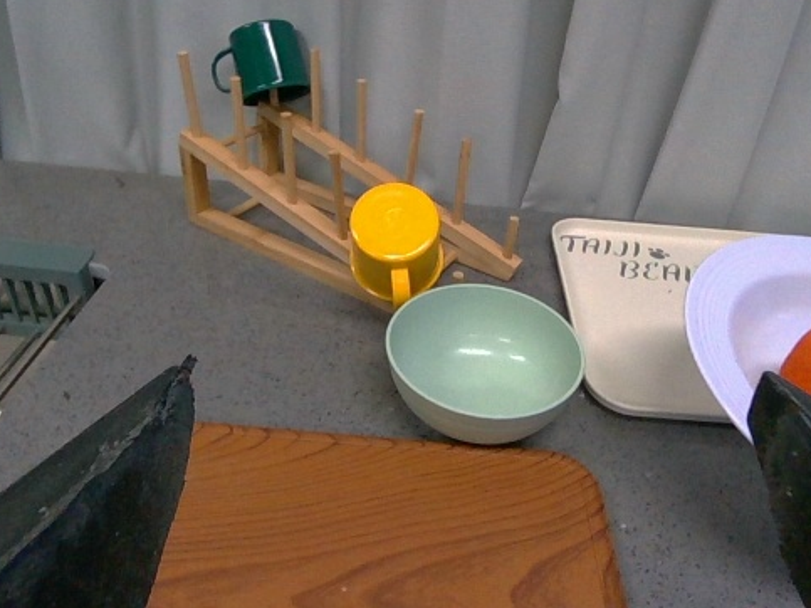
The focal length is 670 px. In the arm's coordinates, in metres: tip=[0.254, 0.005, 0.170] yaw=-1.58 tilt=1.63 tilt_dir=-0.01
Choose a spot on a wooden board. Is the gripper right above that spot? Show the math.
Wooden board: pixel (371, 548)
Going straight down, the gripper lands: below the image
Error right in the image ≈ -0.022 m
Error up in the image ≈ 0.190 m
Image right, in the arm's axes = (cos(yaw), sin(yaw)) = (cos(-1.58), sin(-1.58)) = (-0.009, -1.000)
Image up, in the arm's axes = (-sin(yaw), cos(yaw)) = (1.000, -0.009)
Move = error right × image right + error up × image up = -0.022 × (-0.009, -1.000) + 0.190 × (1.000, -0.009) = (0.190, 0.020) m
New position = tip + move = (0.254, 0.005) + (0.190, 0.020) = (0.444, 0.025) m
Distance to move = √(0.190² + 0.020²) = 0.191 m
Lined up (within 0.02 m)? 0.191 ≥ 0.02, so no
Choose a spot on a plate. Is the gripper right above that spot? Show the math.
Plate: pixel (758, 319)
Going straight down, the gripper lands: below the image
Error right in the image ≈ 0.229 m
Error up in the image ≈ 0.298 m
Image right, in the arm's axes = (cos(yaw), sin(yaw)) = (cos(-1.58), sin(-1.58)) = (-0.009, -1.000)
Image up, in the arm's axes = (-sin(yaw), cos(yaw)) = (1.000, -0.009)
Move = error right × image right + error up × image up = 0.229 × (-0.009, -1.000) + 0.298 × (1.000, -0.009) = (0.296, -0.232) m
New position = tip + move = (0.254, 0.005) + (0.296, -0.232) = (0.550, -0.227) m
Distance to move = √(0.296² + (-0.232)²) = 0.376 m
Lined up (within 0.02 m)? 0.376 ≥ 0.02, so no
